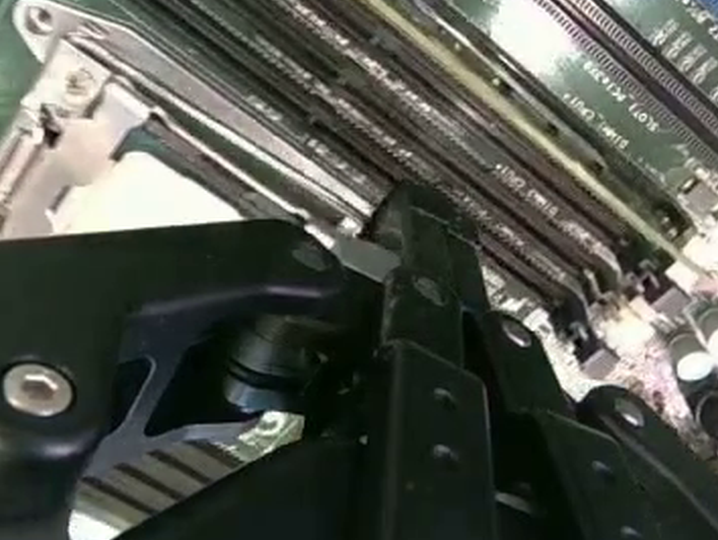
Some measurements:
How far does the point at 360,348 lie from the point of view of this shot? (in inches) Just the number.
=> 4.6
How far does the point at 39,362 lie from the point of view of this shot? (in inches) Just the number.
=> 3.0
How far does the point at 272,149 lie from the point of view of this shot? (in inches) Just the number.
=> 6.7
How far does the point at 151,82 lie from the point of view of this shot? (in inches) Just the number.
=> 6.4
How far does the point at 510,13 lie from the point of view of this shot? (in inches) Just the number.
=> 6.1
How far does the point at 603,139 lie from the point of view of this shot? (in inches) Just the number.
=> 6.6
